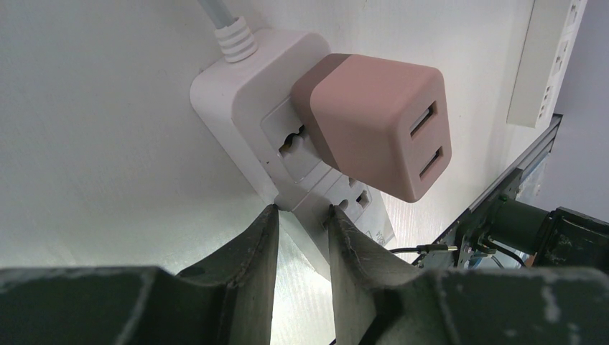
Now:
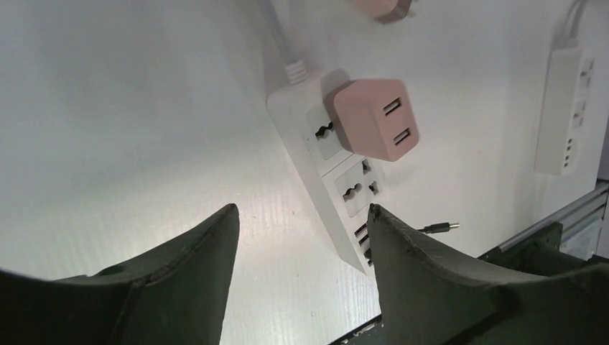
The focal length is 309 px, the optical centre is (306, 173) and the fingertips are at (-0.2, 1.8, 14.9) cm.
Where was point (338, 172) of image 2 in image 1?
[315, 196]
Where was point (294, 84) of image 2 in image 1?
[235, 62]
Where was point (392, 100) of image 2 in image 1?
[424, 110]
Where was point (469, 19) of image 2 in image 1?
out of view
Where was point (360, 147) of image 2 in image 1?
[355, 173]
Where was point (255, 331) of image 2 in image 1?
out of view
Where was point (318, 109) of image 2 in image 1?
[281, 110]
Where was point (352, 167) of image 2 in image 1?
[334, 183]
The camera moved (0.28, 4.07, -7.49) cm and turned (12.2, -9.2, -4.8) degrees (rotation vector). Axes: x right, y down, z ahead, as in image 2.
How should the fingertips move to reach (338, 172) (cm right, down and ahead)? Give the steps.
In image 1: (315, 196)
Lens distortion: small
With the camera's turn undone = (315, 196) rotated by (-12.2, 9.2, 4.8) degrees = (362, 268)
Parallax in y = 268 - 172 = 96 px
Pixels from centre = 268 - 173 = 95 px
Depth = (focal length * move down - pixels from centre * move ahead) / parallax = (309 * 4.07 - 95 * (-7.49)) / 96 = (1257.63 - (-711.55)) / 96 = 1969.18 / 96 = 20.5 cm
Right of the camera = (x - centre x) * depth / focal length = (338 - 306) * 20.5 / 309 = 2.1 cm
Down from the camera = (y - centre y) * depth / focal length = (172 - 173) * 20.5 / 309 = -0.1 cm
From the fingertips = (right, down, depth) - fingertips = (2.1, -0.1, 20.5) - (-0.2, 1.8, 14.9) = (2.3, -1.9, 5.6) cm
Would the fingertips close on that exact spot? no
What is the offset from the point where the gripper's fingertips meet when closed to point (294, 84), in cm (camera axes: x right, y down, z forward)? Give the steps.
In image 1: (235, 62)
Lens distortion: small
With the camera's turn undone = (235, 62) rotated by (-12.2, 9.2, 4.8) degrees = (294, 130)
Parallax in y = 130 - 84 = 46 px
Pixels from centre = 130 - 173 = -43 px
Depth = (focal length * move down - pixels from centre * move ahead) / parallax = (309 * 4.07 - (-43) * (-7.49)) / 46 = (1257.63 - 322.07) / 46 = 935.56 / 46 = 20.3 cm
Right of the camera = (x - centre x) * depth / focal length = (294 - 306) * 20.3 / 309 = -0.8 cm
Down from the camera = (y - centre y) * depth / focal length = (84 - 173) * 20.3 / 309 = -5.8 cm
From the fingertips = (right, down, depth) - fingertips = (-0.8, -5.8, 20.3) - (-0.2, 1.8, 14.9) = (-0.6, -7.6, 5.4) cm
Would the fingertips close on that exact spot? no
